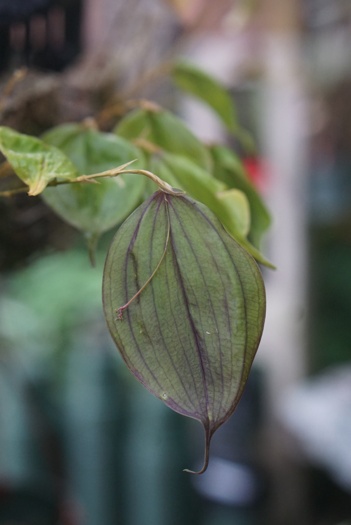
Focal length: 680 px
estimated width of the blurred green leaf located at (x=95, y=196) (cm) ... 2.7
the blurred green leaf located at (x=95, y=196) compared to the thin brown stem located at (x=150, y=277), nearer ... thin brown stem
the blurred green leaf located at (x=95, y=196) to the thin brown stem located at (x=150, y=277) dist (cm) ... 5.2
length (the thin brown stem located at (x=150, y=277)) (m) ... 0.028
